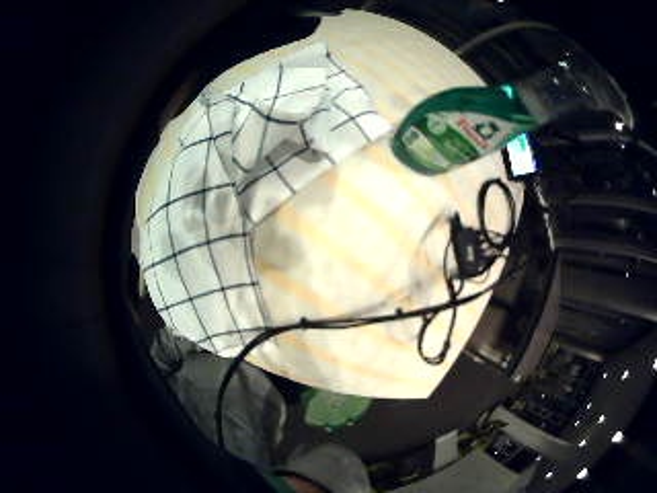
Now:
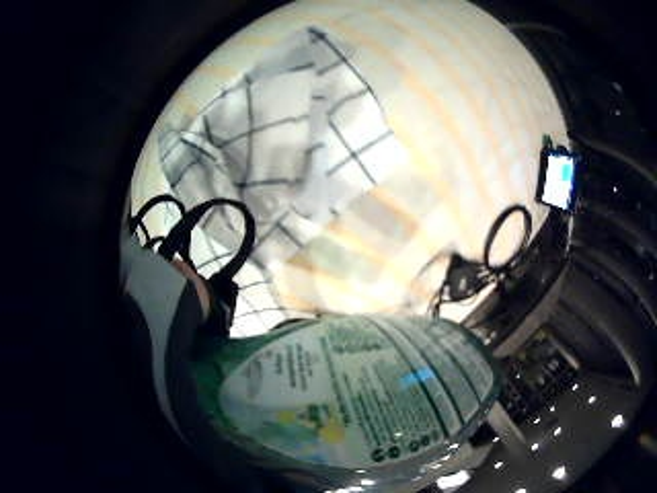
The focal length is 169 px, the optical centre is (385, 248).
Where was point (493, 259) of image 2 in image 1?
[490, 228]
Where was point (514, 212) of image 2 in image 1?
[493, 184]
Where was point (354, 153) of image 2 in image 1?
[352, 117]
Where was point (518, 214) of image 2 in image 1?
[497, 187]
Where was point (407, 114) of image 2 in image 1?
[389, 101]
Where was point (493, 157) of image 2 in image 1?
hidden
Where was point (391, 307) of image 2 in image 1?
[400, 288]
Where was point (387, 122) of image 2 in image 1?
[375, 104]
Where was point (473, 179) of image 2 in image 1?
hidden
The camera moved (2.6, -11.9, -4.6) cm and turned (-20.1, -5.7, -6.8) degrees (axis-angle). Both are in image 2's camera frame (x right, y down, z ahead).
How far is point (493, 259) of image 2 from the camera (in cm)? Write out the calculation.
In image 1: (490, 228)
Lens distortion: too large to triangulate
Depth ~ 28.3 cm
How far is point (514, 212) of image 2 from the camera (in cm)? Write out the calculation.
In image 1: (493, 184)
Lens distortion: too large to triangulate
Depth ~ 24.3 cm
